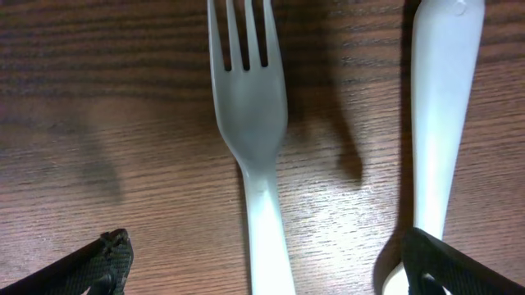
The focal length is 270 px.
Q: Ranking the objects by how close they appear to the image's bottom edge, closest first, does the white plastic spoon located at (x=449, y=19) rank above the pale utensil handle located at (x=272, y=279)?
Options: yes | no
A: no
Q: When the white plastic spoon located at (x=449, y=19) is spotted before the white plastic fork located at (x=248, y=90) during a straight side-to-side glance across the photo, toward which side, right or left, is the glance moving?
Options: right | left
A: left
Q: Seen from the camera, does reaching the pale utensil handle located at (x=272, y=279) from its left put the hand between the white plastic spoon located at (x=449, y=19) and the pale utensil handle located at (x=272, y=279)?
Options: yes | no
A: no
